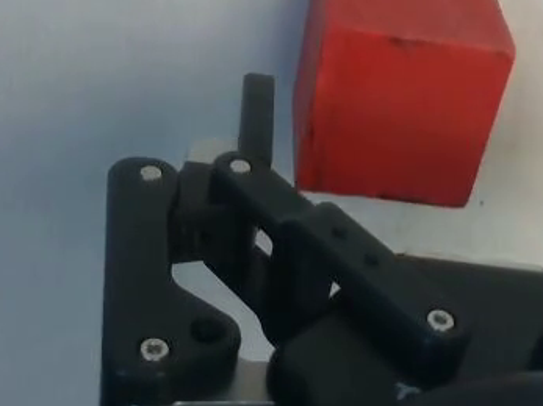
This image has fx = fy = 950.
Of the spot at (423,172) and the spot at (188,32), the spot at (188,32) is lower.
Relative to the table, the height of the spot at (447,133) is 2.0 in.
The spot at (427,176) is 2.0 in above the table.
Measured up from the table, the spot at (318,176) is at 2.0 in.
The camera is 10.4 in above the table.
